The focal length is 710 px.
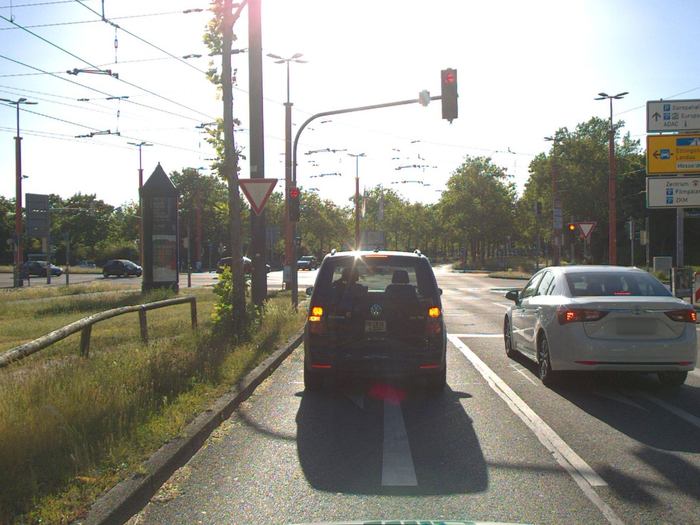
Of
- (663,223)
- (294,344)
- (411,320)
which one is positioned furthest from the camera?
(663,223)

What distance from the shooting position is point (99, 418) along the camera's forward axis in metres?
6.02

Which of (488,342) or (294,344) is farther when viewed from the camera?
(488,342)

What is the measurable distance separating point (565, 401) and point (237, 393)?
3593 mm

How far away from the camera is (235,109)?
12415 mm

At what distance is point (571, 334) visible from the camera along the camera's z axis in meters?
8.22

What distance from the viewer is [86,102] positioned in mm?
22584

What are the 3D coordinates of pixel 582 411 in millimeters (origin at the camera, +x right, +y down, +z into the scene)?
(2440, 1486, 7306)

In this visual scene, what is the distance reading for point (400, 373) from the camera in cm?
819

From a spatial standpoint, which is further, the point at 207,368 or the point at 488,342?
the point at 488,342

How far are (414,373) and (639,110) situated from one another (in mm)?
17338

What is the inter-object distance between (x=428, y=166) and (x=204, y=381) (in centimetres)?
3181

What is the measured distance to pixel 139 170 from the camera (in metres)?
72.8

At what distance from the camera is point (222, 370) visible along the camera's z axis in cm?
866

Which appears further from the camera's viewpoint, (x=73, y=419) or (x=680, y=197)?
(x=680, y=197)

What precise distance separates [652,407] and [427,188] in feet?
109

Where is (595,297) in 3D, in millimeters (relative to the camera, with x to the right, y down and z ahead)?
(2941, 396, 8330)

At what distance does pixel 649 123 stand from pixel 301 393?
18.0 metres

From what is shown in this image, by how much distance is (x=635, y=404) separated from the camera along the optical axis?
7497 mm

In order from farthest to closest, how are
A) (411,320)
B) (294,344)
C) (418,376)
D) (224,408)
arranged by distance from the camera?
1. (294,344)
2. (418,376)
3. (411,320)
4. (224,408)

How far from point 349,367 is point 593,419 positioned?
2659 millimetres

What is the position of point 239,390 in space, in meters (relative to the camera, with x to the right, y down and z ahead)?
(-1.19, 1.32, 7.72)

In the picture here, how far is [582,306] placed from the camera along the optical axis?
8.19 metres
